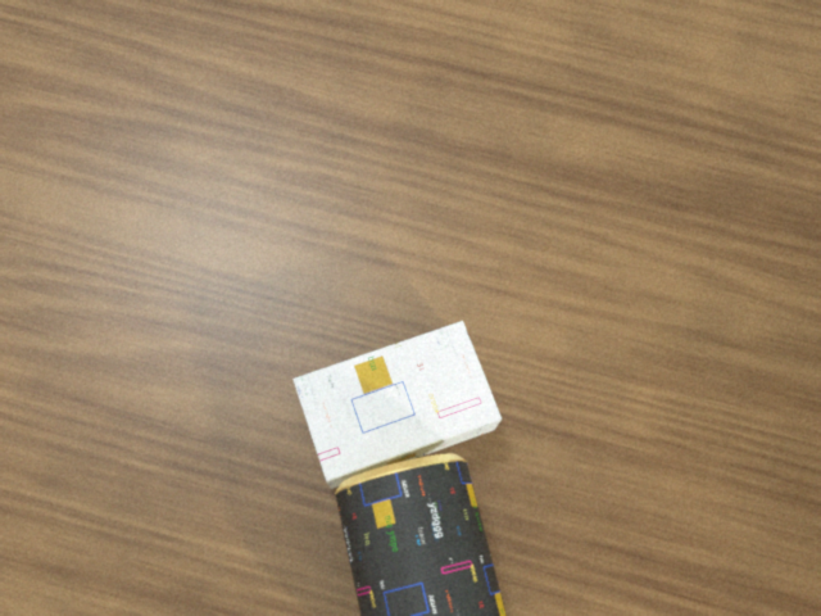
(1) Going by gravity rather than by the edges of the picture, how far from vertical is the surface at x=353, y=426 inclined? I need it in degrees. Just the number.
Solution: 90
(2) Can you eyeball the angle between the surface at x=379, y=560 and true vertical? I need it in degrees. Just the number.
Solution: 54
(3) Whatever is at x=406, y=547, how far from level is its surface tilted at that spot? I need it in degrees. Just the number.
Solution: 11
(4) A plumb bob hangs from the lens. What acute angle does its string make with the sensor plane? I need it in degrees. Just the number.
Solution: 72
